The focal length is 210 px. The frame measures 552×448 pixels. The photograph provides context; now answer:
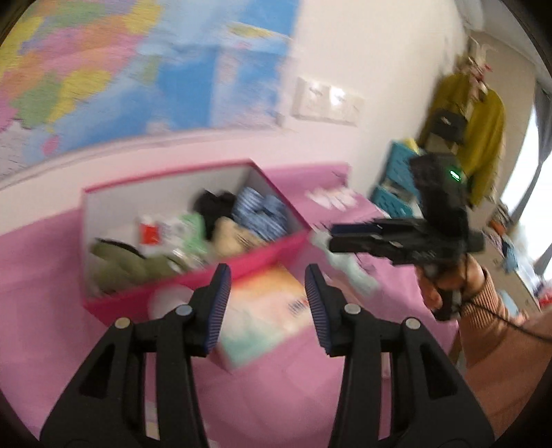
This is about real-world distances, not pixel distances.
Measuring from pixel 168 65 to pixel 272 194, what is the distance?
253 millimetres

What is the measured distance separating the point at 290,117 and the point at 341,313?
16.15 inches

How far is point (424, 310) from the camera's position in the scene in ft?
0.966

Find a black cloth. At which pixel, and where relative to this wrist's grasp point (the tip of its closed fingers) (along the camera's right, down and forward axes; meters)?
(214,206), offset (-0.083, -0.051, 0.195)

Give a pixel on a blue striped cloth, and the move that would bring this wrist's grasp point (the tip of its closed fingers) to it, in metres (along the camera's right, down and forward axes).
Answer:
(262, 214), offset (-0.008, -0.039, 0.171)

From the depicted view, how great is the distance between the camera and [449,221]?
14.1 centimetres

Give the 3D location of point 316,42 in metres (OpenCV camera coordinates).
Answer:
(0.096, -0.346, 0.307)

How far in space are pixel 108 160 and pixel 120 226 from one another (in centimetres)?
10.8

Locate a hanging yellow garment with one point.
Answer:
(483,137)

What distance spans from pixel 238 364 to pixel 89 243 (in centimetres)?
22.6

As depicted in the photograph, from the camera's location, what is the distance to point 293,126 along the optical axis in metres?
0.426

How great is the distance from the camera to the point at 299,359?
0.217m

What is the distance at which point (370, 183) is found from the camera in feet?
2.746

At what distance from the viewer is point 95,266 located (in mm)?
157

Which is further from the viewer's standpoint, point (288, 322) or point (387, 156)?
point (387, 156)

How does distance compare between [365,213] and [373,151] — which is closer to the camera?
[365,213]

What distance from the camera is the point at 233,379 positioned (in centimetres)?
18.5

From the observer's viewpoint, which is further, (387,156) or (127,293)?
(387,156)

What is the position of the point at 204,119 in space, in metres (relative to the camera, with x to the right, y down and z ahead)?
(-0.103, -0.159, 0.309)

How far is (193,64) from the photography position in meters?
0.237

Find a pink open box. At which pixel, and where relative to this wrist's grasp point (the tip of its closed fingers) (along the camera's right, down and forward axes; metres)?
(269,255), offset (0.002, 0.008, 0.105)
